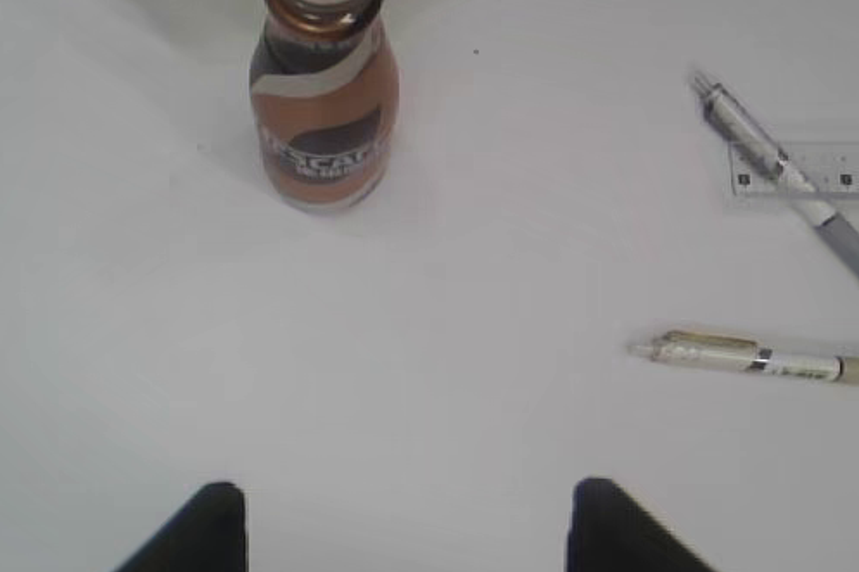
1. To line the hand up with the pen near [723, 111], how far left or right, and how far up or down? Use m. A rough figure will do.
right 0.16 meters and up 0.02 meters
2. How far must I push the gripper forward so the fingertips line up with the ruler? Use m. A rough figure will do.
0.31 meters
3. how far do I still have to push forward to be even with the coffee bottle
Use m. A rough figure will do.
0.19 meters
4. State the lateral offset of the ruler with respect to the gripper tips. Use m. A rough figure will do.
right 0.21 meters
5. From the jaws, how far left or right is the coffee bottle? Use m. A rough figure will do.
left 0.03 meters
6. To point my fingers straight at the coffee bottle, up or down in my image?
up
